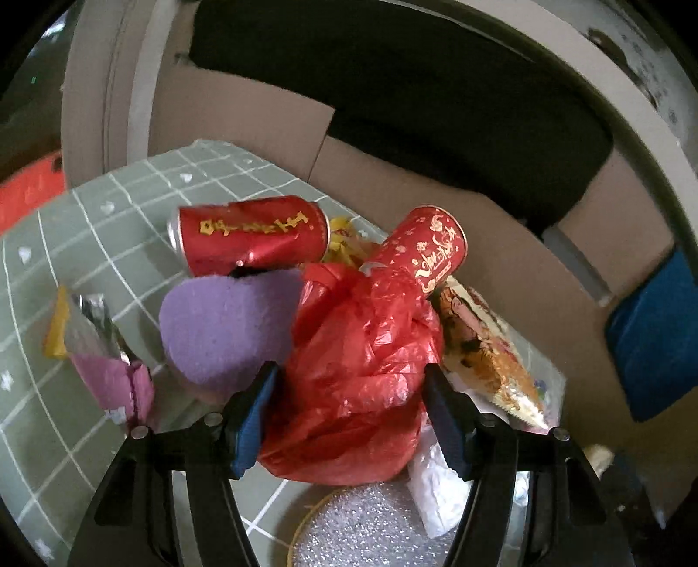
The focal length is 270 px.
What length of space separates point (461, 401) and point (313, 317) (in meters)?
0.064

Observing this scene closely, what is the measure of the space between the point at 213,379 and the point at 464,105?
0.979 feet

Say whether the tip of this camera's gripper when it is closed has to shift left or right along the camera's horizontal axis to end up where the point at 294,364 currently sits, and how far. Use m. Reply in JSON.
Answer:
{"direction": "left", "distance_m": 0.021}

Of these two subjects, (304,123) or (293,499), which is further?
(304,123)

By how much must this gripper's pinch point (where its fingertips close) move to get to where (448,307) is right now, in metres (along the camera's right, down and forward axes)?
(0.075, -0.025, 0.065)

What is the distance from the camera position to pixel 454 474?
0.350ft

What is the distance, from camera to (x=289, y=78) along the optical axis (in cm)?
25.9

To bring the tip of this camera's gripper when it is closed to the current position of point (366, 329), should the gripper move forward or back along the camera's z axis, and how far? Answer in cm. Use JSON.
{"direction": "back", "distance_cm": 3.6}

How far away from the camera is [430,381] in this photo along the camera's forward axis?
3.77 inches

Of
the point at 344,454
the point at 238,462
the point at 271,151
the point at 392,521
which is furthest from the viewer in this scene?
the point at 271,151

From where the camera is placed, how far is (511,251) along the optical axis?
10.55 inches

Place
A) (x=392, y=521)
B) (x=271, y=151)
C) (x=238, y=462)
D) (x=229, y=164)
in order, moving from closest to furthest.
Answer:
(x=238, y=462)
(x=392, y=521)
(x=229, y=164)
(x=271, y=151)

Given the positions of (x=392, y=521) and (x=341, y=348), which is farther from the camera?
(x=392, y=521)

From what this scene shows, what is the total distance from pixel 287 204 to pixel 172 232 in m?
0.080

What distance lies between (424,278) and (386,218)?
159 millimetres

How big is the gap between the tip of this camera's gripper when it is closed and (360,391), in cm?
4.3

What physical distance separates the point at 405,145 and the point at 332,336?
246mm

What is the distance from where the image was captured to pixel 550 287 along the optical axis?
26.2 cm

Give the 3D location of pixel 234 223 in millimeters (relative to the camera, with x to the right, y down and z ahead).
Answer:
(-68, -41, 144)

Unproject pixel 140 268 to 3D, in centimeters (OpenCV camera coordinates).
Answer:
(-14.8, -1.8, 14.6)

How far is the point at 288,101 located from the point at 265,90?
0.048 m

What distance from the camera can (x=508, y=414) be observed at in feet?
0.492

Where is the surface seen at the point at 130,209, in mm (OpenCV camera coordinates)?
(-196, -75, 170)

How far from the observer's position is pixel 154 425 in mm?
96

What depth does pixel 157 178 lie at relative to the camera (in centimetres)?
21.0

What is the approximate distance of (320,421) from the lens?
85 mm

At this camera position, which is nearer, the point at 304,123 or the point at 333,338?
the point at 333,338
